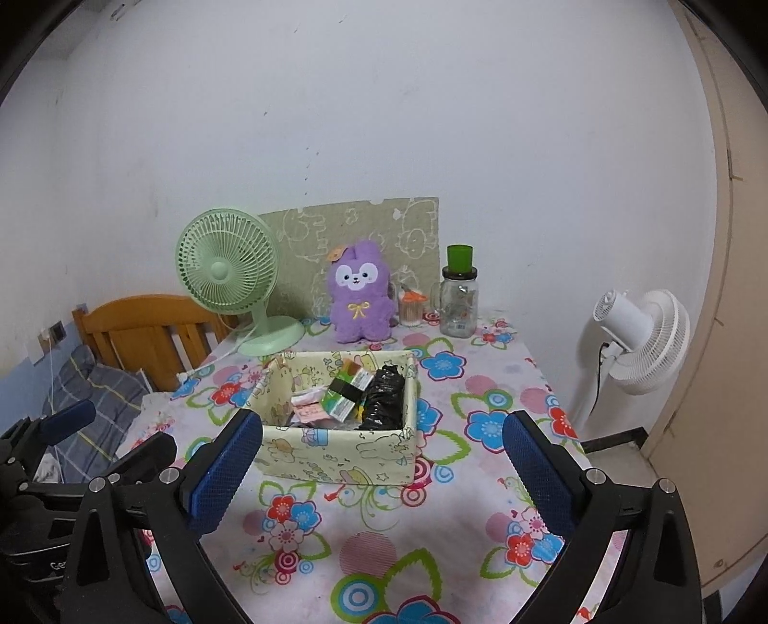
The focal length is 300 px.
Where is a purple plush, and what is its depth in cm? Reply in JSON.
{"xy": [358, 278], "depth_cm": 61.6}
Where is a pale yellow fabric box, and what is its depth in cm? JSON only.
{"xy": [329, 456], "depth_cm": 28.7}
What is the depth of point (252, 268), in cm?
49.5
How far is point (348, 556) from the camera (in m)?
0.235
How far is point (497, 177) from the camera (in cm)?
58.0
